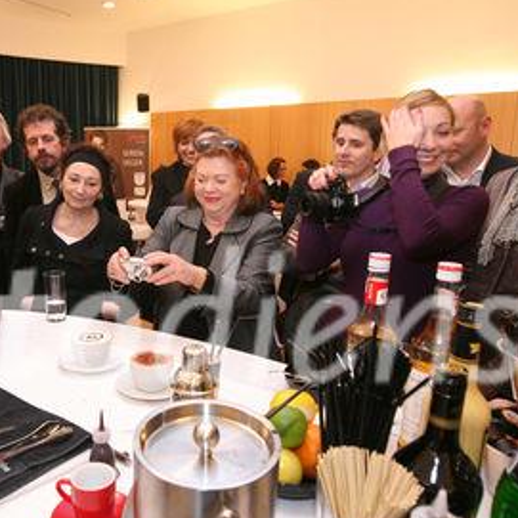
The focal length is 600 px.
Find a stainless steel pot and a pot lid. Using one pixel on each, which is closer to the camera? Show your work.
Stainless steel pot: pixel (201, 509), depth ~ 56.4 cm
Pot lid: pixel (211, 448), depth ~ 63.3 cm
Comparison: 56.4 < 63.3
Closer to the camera: stainless steel pot
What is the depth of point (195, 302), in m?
1.632
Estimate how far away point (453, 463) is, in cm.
69.7
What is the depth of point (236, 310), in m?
1.602
